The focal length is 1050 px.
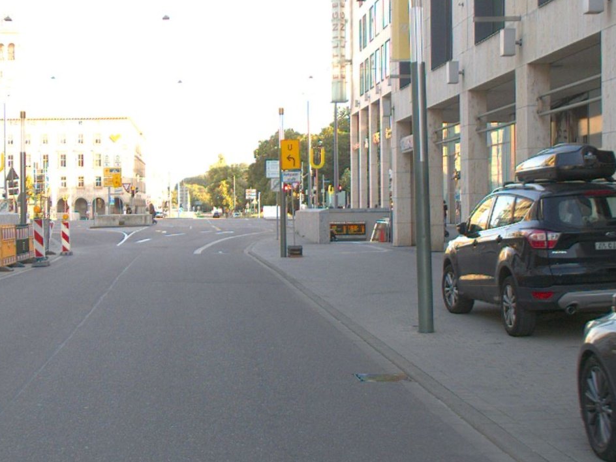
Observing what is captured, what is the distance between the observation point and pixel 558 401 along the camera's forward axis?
347 inches

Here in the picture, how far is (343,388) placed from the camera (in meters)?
9.54

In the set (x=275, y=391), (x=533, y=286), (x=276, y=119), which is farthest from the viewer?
(x=276, y=119)

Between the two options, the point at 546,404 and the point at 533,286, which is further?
the point at 533,286

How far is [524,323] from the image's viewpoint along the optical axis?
40.3ft

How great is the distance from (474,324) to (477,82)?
14050mm

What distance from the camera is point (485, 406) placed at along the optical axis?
8.54 meters

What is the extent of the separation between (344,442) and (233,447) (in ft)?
2.62

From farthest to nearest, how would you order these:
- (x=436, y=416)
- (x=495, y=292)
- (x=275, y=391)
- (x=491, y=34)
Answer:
1. (x=491, y=34)
2. (x=495, y=292)
3. (x=275, y=391)
4. (x=436, y=416)

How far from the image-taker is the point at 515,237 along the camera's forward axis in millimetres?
12540

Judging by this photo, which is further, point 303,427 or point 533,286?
point 533,286

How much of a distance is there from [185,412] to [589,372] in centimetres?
303

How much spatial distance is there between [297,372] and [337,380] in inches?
19.4

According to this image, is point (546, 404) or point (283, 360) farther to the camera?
point (283, 360)

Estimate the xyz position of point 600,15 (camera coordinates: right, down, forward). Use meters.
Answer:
(4.95, -3.51, 18.50)

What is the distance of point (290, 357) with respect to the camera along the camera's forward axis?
11.5 m

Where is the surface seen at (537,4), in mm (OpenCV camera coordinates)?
(4775, -4535, 22613)

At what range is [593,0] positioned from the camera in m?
18.5

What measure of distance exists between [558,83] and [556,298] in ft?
50.5

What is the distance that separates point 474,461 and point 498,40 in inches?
765

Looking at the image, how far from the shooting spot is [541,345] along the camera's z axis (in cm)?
1190

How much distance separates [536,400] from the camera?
873 cm

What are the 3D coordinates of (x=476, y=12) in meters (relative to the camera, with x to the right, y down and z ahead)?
(4.25, -5.28, 27.24)
